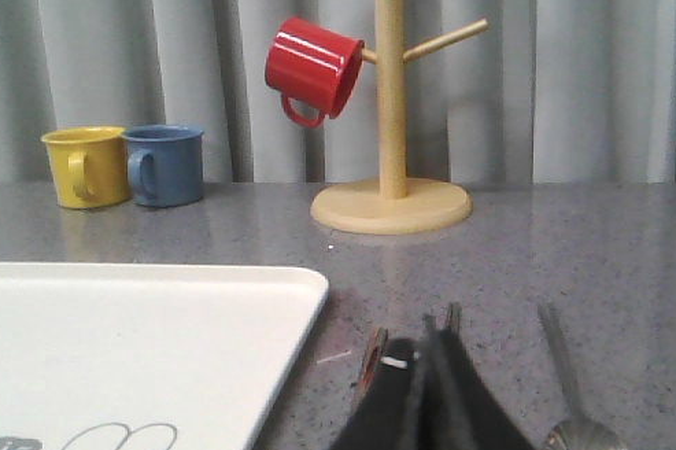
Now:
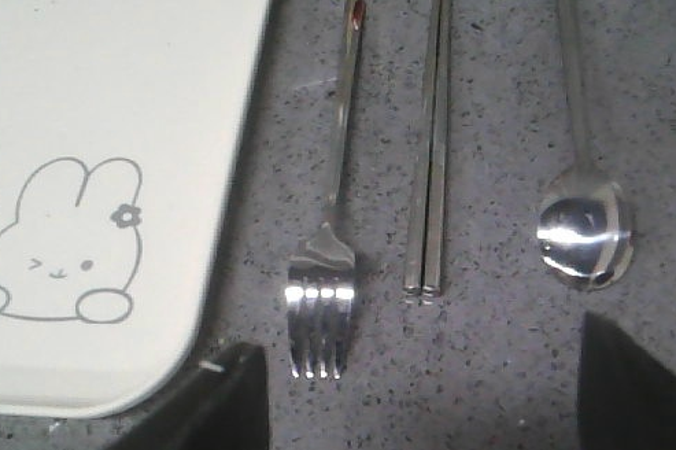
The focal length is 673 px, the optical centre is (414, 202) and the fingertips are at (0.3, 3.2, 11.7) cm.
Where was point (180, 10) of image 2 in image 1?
[236, 335]
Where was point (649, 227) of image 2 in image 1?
out of view
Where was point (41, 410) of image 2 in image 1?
out of view
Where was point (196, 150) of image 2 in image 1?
[230, 419]
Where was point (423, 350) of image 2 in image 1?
out of view
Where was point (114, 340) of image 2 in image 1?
out of view
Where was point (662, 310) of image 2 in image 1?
out of view
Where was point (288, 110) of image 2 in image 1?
[315, 395]
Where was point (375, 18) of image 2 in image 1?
[395, 341]
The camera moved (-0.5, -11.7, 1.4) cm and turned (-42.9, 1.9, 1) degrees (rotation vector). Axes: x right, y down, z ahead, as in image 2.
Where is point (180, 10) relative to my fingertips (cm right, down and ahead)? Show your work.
Match in image 1: (236, 335)
Lens distortion: small
Without the rotation = (236, 335) rotated by (42.9, -1.9, -1) degrees = (179, -211)
Shift in y = -211 - 10 = -221 px
Pixels from centre = -211 - 202 = -413 px
Depth = (focal length × move down - pixels from centre × move ahead) / shift = (673 × (-11.7) - (-413) × 1.4) / (-221) = (-7874.1 - (-578.2)) / (-221) = -7295.9 / (-221) = 33.0 cm
Right of the camera = (x - centre x) × depth / focal length = (180 - 414) × 33.0 / 673 = -11.5 cm
Down from the camera = (y - centre y) × depth / focal length = (10 - 202) × 33.0 / 673 = -9.4 cm
Offset = (right, down, depth) - fingertips = (-11.5, -9.4, 33.0) - (0.3, 3.2, 11.7) = (-11.8, -12.6, 21.3) cm
Is that point where the fingertips would close? no
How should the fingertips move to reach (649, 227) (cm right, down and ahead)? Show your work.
Match in image 1: out of view, so can't triangulate
Estimated depth ≈ 26.4 cm
Right of the camera = (x - centre x) × depth / focal length = (649 - 414) × 26.4 / 673 = 9.2 cm
Down from the camera = (y - centre y) × depth / focal length = (227 - 202) × 26.4 / 673 = 1.0 cm
Offset = (right, down, depth) - fingertips = (9.2, 1.0, 26.4) - (0.3, 3.2, 11.7) = (8.9, -2.2, 14.7) cm
Is that point where the fingertips would close? no
